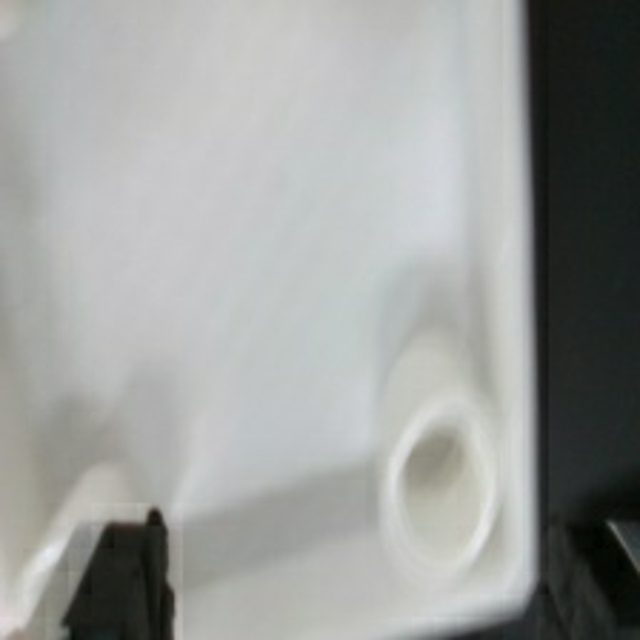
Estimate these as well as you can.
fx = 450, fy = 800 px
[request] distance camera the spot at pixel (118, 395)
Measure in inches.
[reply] It's 6.3 inches away.
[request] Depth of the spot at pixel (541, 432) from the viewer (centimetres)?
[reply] Close to 16.4 centimetres.
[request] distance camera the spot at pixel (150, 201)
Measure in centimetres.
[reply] Roughly 14.7 centimetres from the viewpoint.
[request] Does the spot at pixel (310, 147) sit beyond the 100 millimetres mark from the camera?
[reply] Yep
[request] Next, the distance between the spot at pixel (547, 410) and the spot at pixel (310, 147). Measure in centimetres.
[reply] Roughly 10.0 centimetres.
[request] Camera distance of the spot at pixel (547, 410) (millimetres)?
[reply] Around 163 millimetres.
